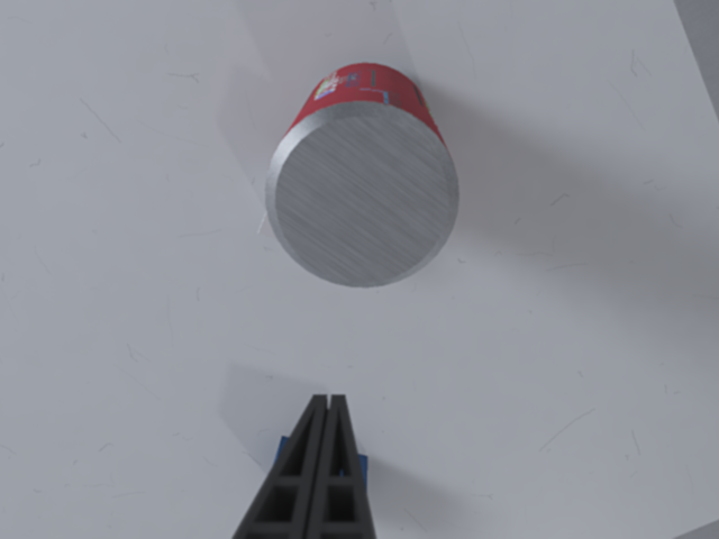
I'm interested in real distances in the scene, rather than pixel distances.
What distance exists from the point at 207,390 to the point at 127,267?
90 millimetres

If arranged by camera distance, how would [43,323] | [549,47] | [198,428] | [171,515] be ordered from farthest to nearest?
[171,515]
[198,428]
[43,323]
[549,47]

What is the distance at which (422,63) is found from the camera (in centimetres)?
30.6

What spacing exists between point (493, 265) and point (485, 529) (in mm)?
202

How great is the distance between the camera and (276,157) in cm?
20.5

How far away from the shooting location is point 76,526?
437mm

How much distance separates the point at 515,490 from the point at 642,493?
8.7 cm

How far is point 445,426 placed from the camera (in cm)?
39.6

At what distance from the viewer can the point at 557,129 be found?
0.32 metres

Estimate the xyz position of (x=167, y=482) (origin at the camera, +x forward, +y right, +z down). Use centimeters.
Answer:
(41.9, -12.6, 14.1)

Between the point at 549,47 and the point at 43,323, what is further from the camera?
the point at 43,323

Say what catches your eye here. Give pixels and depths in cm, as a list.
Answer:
- can [363, 180]: 20.5 cm

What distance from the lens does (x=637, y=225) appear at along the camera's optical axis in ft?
1.10

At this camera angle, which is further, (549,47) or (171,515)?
(171,515)

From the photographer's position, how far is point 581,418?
39.1cm

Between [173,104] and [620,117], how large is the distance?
227 millimetres

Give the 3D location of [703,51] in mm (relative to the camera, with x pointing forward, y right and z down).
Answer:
(996, 564, -358)

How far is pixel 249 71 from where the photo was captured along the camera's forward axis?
310 mm
